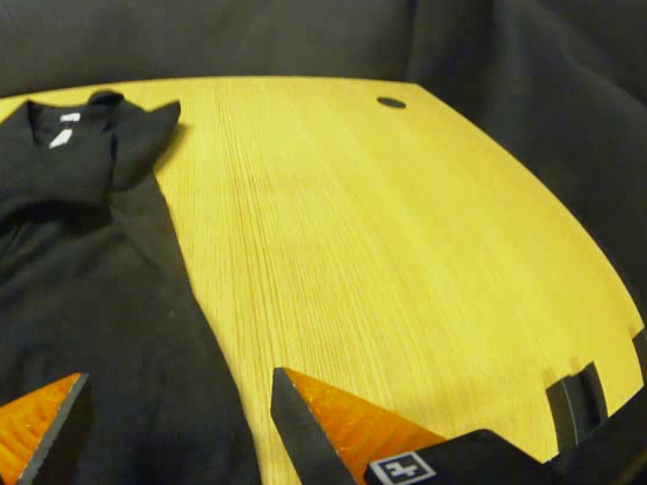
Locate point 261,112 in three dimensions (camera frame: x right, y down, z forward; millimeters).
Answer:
(-84, -232, 577)

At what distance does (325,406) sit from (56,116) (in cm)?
62.9

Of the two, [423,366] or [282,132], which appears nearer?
[423,366]

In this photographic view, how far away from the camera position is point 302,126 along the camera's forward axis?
0.550m

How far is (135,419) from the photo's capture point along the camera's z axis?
179 mm

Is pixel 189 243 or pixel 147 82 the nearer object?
pixel 189 243

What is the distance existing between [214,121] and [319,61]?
38.6cm

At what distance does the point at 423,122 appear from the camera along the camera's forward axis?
0.638 meters

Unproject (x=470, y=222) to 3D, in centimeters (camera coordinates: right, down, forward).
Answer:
(16.7, -2.5, 41.1)

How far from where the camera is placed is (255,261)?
0.995ft

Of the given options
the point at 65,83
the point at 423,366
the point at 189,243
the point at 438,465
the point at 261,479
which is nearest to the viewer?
the point at 438,465

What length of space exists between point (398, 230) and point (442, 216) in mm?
71

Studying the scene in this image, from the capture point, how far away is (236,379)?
0.719ft

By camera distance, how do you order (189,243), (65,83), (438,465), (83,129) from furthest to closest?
(65,83) > (83,129) > (189,243) > (438,465)

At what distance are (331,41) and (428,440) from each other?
848 mm

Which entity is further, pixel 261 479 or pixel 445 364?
pixel 445 364

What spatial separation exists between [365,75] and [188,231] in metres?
0.688

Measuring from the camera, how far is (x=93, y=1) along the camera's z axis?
1.824 ft

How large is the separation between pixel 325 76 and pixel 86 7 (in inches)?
21.36

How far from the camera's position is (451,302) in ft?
1.012

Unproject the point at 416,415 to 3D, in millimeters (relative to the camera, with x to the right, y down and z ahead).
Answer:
(70, 119, 224)

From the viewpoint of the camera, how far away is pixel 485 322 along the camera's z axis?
299 mm

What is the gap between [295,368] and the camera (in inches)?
9.19
